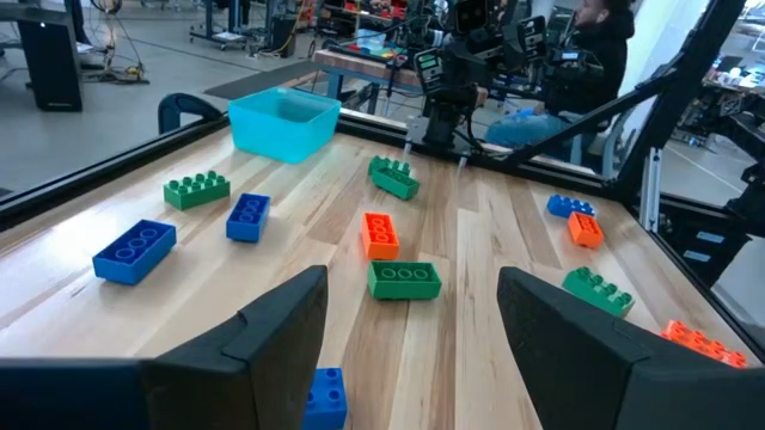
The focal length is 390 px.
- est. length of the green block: 6.9 cm.
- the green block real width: 3.7 cm.
